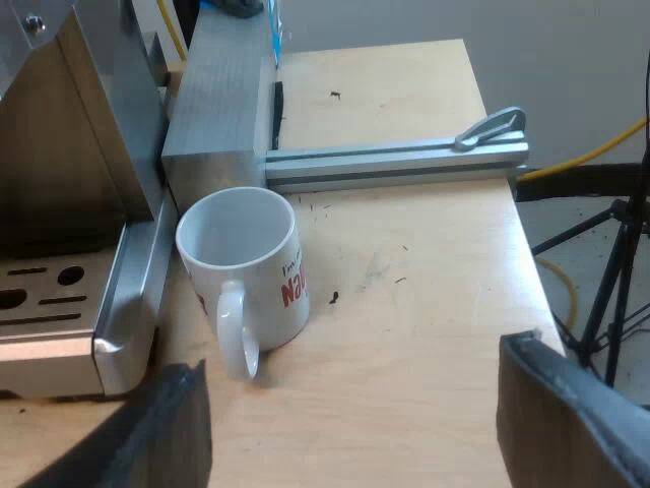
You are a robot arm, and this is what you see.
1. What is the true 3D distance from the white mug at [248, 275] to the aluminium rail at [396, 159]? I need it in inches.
8.6 in
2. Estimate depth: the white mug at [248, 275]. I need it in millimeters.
401 mm
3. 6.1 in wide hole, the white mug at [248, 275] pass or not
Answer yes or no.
yes
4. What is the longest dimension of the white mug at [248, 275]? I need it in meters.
0.120 m
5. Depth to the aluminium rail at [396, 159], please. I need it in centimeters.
56.1 cm
